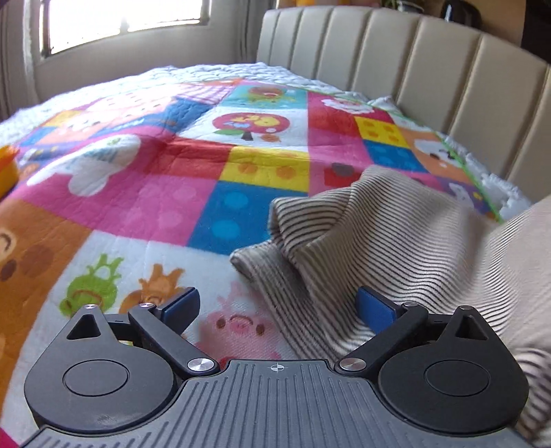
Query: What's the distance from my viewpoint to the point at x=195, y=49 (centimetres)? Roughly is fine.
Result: 162
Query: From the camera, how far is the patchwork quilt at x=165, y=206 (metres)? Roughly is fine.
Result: 0.23
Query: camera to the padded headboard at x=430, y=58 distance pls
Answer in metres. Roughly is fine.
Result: 0.47
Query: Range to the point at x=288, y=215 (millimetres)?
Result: 151
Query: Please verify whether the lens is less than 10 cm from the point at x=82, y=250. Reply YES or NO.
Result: NO
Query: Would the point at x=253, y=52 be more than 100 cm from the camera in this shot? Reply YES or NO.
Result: YES
